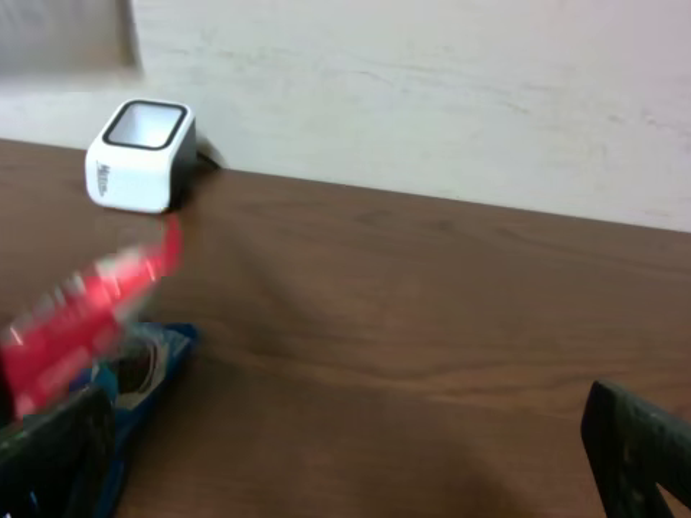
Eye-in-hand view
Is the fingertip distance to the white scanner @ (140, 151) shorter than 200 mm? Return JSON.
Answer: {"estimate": false}
